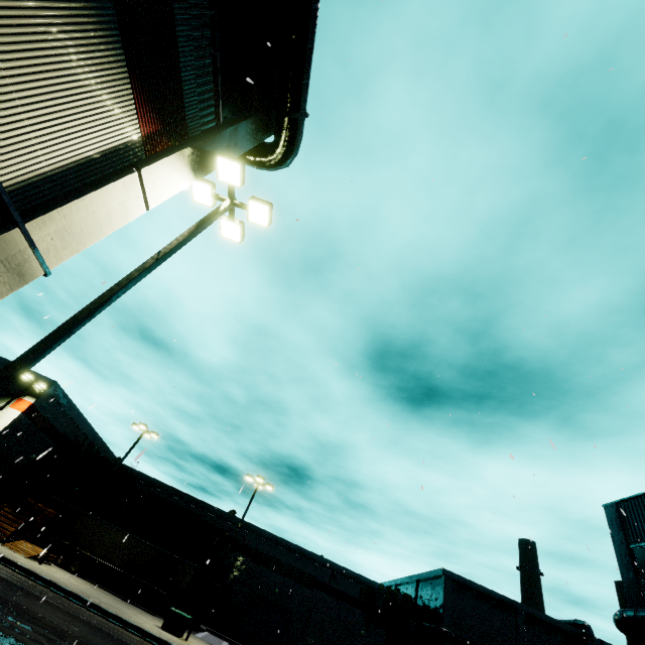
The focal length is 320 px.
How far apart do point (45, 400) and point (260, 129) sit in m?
34.0

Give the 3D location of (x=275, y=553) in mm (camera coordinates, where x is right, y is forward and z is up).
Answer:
(-6221, 42812, -30705)

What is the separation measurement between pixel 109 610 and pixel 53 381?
2150 cm

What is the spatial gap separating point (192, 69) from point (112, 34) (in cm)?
220

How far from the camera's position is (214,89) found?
26.7 ft

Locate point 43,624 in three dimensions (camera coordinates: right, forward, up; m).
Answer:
(-9.45, 10.94, -10.24)

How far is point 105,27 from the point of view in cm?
519

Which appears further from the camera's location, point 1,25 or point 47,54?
point 47,54

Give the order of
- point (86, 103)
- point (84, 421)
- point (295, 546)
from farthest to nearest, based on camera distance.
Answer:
point (295, 546) > point (84, 421) > point (86, 103)

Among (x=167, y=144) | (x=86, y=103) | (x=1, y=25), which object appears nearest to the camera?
(x=1, y=25)

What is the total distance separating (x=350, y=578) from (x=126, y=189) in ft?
169

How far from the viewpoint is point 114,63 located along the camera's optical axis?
5.54 m

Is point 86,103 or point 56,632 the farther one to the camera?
point 56,632

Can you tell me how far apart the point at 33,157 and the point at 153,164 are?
231cm

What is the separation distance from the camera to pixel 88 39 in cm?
502

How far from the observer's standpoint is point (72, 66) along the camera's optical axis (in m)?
4.95

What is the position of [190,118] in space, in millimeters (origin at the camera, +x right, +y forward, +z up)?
(-3161, 7750, 4904)

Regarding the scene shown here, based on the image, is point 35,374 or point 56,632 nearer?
point 56,632

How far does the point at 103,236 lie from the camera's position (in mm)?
6371

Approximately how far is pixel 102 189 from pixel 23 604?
16.0 meters

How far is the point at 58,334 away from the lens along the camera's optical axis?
536 centimetres

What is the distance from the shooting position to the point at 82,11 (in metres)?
4.80

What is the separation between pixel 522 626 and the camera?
42.3m
